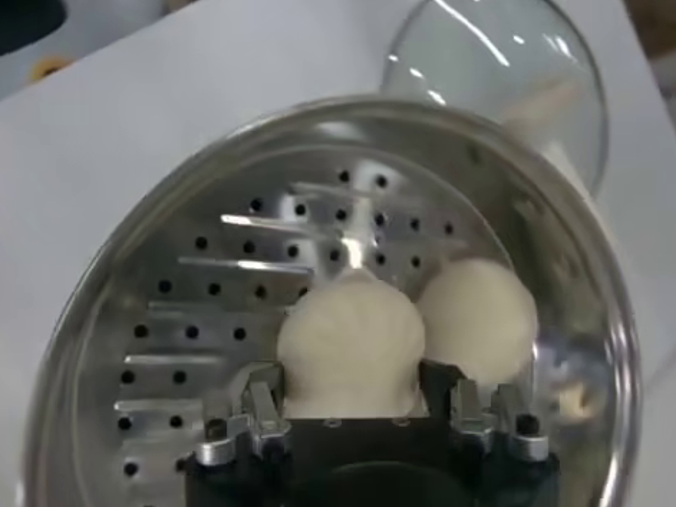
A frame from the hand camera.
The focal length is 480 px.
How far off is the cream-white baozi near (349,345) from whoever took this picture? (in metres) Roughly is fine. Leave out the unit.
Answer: 0.22
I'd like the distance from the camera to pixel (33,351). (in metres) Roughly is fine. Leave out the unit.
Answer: 0.34
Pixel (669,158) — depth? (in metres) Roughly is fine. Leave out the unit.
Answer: 0.58
